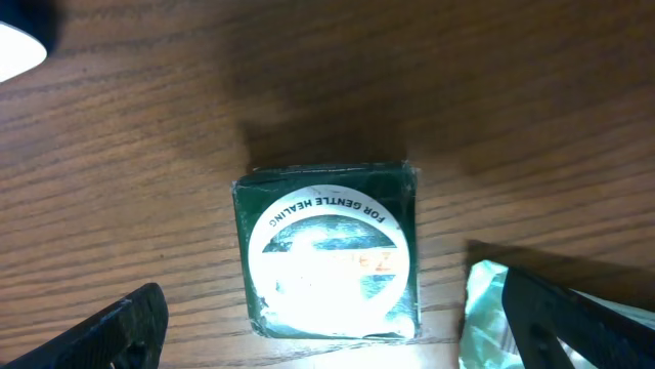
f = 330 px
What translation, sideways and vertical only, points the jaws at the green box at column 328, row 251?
0.001 metres to the right and 0.005 metres up to line up with the green box at column 328, row 251.
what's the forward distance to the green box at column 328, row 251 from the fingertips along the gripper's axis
I'd say 0.019 metres.
